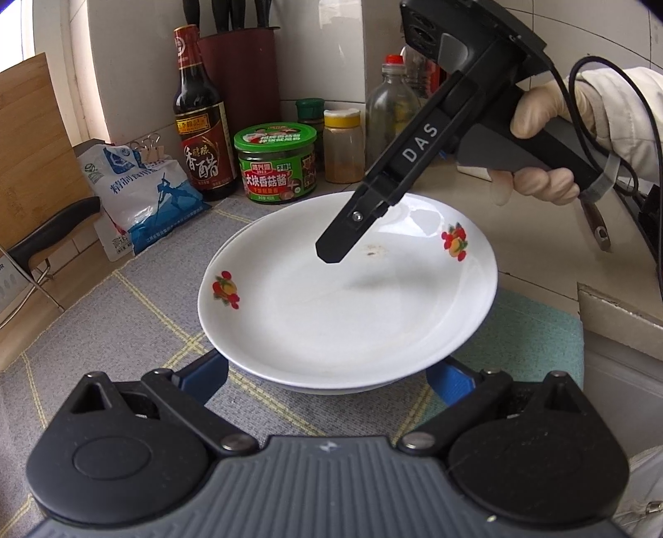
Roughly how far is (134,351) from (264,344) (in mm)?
137

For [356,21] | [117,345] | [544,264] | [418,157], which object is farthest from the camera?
[356,21]

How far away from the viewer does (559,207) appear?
353 mm

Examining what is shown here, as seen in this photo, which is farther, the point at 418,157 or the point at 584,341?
the point at 584,341

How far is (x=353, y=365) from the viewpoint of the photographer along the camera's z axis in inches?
5.78

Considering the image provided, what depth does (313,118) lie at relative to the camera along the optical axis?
384 millimetres

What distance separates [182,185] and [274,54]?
0.788ft

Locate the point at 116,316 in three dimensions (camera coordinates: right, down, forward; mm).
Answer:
(-194, 35, 234)

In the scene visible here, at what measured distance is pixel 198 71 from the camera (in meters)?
0.29

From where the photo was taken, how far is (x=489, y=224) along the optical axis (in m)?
0.32

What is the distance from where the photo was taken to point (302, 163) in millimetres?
346

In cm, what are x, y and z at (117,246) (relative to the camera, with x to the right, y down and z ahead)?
(-25.8, -3.9, 31.4)

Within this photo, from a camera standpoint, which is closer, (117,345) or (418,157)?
(418,157)

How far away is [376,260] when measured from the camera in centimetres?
19.8

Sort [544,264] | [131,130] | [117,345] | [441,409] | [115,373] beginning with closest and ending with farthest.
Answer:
[441,409]
[115,373]
[117,345]
[544,264]
[131,130]

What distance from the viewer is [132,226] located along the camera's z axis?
300 mm

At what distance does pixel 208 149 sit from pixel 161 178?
69 millimetres

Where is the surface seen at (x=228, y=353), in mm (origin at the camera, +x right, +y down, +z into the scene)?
(-42, 32, 125)

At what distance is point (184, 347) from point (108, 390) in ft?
0.47

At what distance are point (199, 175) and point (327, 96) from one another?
213 mm

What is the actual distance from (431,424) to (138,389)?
8.9 centimetres

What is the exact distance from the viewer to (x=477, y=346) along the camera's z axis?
0.641 ft

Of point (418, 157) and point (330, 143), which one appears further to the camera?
point (330, 143)
